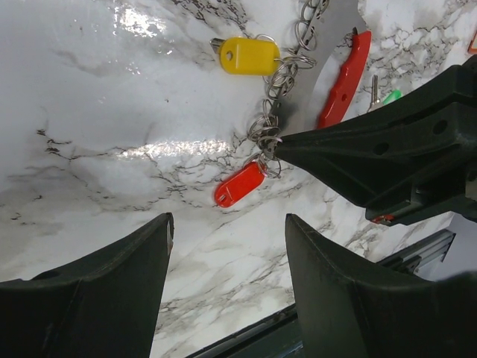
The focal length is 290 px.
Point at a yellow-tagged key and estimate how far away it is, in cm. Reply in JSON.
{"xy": [244, 56], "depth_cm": 18.7}
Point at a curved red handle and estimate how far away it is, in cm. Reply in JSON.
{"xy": [341, 93], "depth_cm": 26.3}
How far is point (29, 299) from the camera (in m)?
0.049
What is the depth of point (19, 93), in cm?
13.1
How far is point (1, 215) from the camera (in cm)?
14.5
